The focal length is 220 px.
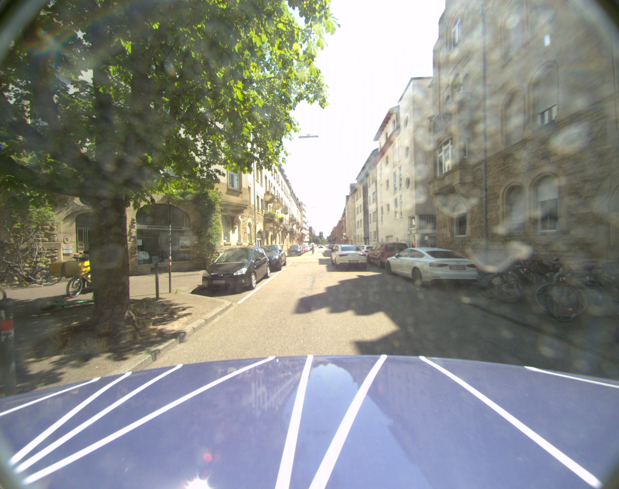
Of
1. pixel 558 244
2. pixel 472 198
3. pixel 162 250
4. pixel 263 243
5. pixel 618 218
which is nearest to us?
pixel 618 218

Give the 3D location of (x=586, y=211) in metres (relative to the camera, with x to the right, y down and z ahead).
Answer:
(8.44, -1.09, 6.66)

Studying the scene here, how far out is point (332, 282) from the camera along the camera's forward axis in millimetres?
9511

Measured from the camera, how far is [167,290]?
26.6 ft

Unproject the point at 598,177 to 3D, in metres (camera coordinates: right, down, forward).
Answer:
(8.34, -2.00, 6.31)

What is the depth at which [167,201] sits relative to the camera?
1237 centimetres

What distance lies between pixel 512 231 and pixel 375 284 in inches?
255

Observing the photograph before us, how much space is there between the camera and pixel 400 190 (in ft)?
70.0

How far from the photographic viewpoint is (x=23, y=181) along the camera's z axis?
2.82m

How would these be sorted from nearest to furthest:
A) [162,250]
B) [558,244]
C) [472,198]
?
[558,244] → [472,198] → [162,250]

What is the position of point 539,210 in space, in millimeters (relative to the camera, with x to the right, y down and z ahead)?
(10614, -1669, 10086)

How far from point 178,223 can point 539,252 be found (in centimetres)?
1867

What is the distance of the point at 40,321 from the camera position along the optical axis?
484 centimetres

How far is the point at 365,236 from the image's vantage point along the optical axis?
3718 centimetres

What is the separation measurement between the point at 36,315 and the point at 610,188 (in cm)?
1482

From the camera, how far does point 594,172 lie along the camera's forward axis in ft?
21.0

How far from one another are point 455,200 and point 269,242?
22.7 metres

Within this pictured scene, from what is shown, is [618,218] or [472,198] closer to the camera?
[618,218]

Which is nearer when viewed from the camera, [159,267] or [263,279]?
[263,279]

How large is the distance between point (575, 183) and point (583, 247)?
203 cm

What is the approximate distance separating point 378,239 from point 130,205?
28.3 metres

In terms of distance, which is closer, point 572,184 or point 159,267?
point 572,184

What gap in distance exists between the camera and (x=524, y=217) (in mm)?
8807
